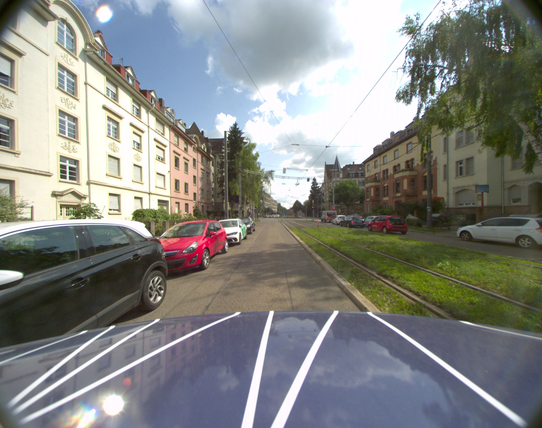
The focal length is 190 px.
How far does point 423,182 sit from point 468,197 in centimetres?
901

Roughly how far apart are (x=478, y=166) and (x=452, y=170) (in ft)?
9.89

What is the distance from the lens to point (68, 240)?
85.5 inches

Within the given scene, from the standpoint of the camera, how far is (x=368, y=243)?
9.90 m

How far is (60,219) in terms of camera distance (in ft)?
40.7

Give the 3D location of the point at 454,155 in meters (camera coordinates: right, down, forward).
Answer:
(21.80, -7.21, 22.76)

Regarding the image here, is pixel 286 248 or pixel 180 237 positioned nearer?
pixel 180 237

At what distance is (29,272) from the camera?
2.43 m

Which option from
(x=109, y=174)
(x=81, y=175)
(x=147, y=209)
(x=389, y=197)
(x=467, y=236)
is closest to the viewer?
(x=467, y=236)

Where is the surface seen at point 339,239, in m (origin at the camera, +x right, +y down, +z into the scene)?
(4.39, 1.50, 12.40)

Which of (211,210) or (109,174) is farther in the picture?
(211,210)

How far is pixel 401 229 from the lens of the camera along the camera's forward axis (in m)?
14.5

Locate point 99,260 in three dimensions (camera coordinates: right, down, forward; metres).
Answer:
(-2.53, 0.65, 2.80)

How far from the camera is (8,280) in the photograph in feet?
7.33

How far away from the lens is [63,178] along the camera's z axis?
1414 centimetres

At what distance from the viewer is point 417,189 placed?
30721 mm

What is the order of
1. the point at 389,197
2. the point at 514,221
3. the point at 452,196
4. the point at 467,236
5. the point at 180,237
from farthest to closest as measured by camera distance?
the point at 389,197 → the point at 452,196 → the point at 467,236 → the point at 514,221 → the point at 180,237

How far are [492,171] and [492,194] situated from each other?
2.25 m

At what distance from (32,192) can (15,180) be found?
0.92 m

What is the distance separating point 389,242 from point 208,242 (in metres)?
9.49

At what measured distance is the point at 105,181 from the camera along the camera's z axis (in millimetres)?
15492

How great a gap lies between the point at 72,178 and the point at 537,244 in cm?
2614

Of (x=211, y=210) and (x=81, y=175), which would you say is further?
(x=211, y=210)
